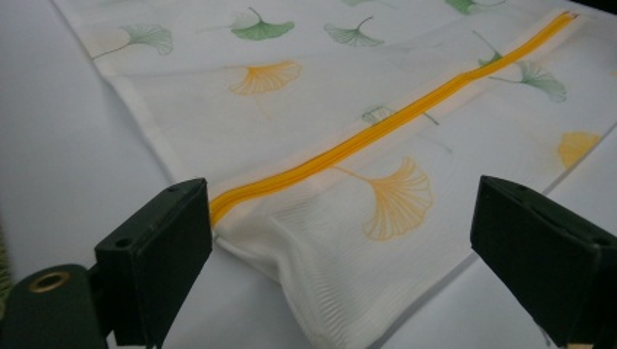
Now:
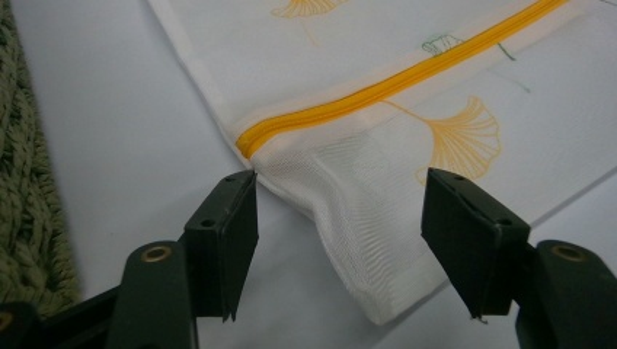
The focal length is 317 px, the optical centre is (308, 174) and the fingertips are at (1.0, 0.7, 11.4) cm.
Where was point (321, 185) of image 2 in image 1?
[281, 245]
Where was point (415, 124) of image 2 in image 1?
[359, 184]
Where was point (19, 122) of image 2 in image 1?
out of view
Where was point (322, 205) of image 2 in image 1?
[282, 261]
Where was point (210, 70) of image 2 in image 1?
[174, 151]
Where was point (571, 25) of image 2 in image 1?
[482, 97]
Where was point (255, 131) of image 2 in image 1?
[218, 202]
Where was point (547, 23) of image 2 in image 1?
[464, 96]
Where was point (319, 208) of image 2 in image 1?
[280, 263]
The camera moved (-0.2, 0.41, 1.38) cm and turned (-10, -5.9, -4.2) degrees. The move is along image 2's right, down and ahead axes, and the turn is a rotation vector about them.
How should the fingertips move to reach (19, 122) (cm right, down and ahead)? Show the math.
In image 1: out of view, so can't triangulate
Depth by eye ≈ 12.5 cm
Right of the camera = (x - centre x) · depth / focal length = (19 - 308) · 12.5 / 317 = -11.4 cm
Down from the camera = (y - centre y) · depth / focal length = (122 - 174) · 12.5 / 317 = -2.1 cm
From the fingertips = (right, down, depth) - fingertips = (-11.4, -2.1, 12.5) - (1.0, 0.7, 11.4) = (-12.4, -2.8, 1.1) cm
Is that point where the fingertips would close? no
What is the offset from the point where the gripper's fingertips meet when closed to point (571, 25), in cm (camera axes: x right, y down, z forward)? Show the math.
In image 1: (482, 97)
Lens distortion: small
Without the rotation = (482, 97) rotated by (10, 5.9, 4.2) degrees = (548, 44)
Parallax in x = 548 - 571 = -23 px
Pixels from centre = 548 - 308 = 240 px
Depth = (focal length · move right - pixels from centre · move ahead) / parallax = (317 · (-0.2) - 240 · 1.38) / (-23) = (-63.4 - 331.2) / (-23) = -394.6 / (-23) = 17.2 cm
Right of the camera = (x - centre x) · depth / focal length = (571 - 308) · 17.2 / 317 = 14.3 cm
Down from the camera = (y - centre y) · depth / focal length = (25 - 174) · 17.2 / 317 = -8.1 cm
From the fingertips = (right, down, depth) - fingertips = (14.3, -8.1, 17.2) - (1.0, 0.7, 11.4) = (13.3, -8.8, 5.8) cm
Is that point where the fingertips would close? no
